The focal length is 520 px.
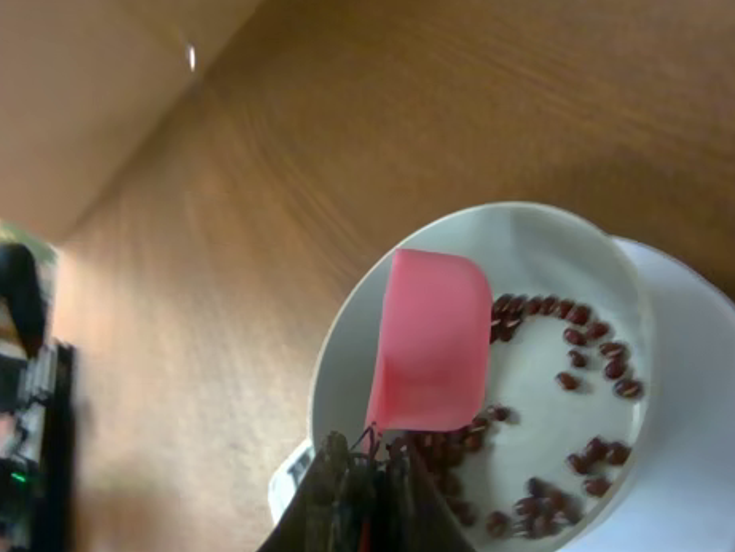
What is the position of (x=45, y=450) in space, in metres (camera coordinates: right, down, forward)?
(-0.295, 0.160, 0.477)

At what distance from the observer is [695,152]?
238mm

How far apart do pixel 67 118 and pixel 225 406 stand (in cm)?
66.8

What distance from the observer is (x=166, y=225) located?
61.5cm

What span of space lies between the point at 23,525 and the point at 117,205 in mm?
493

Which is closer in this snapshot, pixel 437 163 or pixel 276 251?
pixel 437 163

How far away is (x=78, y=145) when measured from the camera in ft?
2.75

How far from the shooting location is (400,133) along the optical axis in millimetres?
400

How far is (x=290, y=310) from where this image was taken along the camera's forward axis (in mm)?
379

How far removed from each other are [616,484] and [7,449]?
0.58 metres

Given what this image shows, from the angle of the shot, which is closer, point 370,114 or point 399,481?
point 399,481

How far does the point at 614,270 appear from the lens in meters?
0.15

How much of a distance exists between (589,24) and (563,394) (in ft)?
0.86

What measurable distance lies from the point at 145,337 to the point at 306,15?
0.45 m

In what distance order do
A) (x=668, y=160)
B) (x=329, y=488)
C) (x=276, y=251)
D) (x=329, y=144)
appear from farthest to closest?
(x=329, y=144) > (x=276, y=251) > (x=668, y=160) > (x=329, y=488)

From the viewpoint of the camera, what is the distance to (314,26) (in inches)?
24.90

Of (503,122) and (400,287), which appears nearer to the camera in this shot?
(400,287)

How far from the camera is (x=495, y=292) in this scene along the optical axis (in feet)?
0.70

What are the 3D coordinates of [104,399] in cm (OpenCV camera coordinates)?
(-25.2, 11.9, 50.0)

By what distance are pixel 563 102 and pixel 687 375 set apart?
20.2cm

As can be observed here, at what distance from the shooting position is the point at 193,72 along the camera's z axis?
84.3cm

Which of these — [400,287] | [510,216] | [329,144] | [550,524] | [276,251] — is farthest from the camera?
[329,144]

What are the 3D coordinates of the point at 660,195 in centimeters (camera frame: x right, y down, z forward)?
(13.8, -3.8, 23.9)
